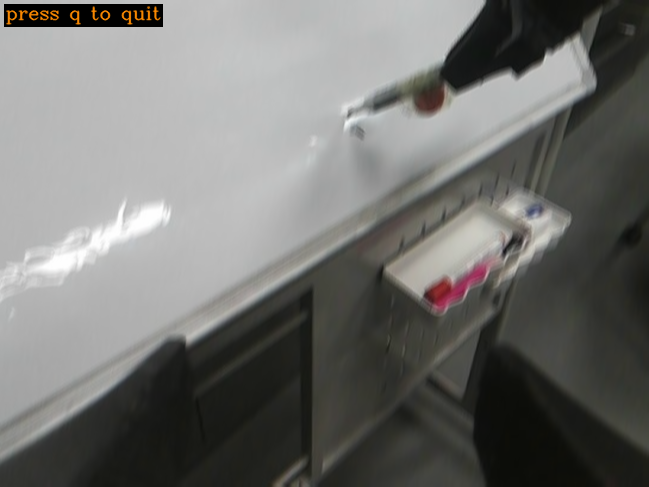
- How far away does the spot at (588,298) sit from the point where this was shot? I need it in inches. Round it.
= 67
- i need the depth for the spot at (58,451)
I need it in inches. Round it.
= 3
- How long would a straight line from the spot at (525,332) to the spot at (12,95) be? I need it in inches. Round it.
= 58
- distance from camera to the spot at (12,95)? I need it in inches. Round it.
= 14
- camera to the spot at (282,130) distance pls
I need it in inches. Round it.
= 18
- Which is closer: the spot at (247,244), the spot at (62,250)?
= spot at (62,250)
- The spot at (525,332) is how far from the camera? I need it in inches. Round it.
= 63
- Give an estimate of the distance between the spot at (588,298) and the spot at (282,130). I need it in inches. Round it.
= 59
